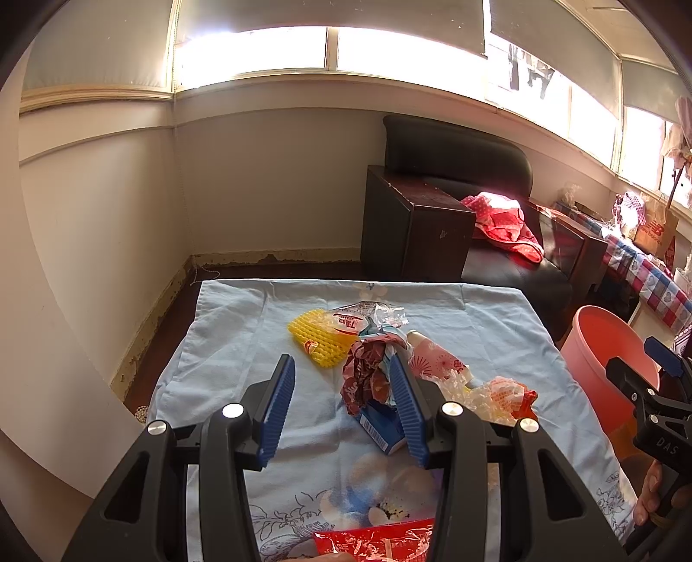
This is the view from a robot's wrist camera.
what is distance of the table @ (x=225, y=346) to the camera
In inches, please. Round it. 12 inches
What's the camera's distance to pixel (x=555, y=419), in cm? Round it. 21 centimetres
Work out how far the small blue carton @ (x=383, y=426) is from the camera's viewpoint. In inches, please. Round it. 8 inches
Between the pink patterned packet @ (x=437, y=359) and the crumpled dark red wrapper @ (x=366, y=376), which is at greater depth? the pink patterned packet
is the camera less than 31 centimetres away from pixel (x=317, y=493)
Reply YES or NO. YES
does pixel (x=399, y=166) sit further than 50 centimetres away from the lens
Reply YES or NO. YES
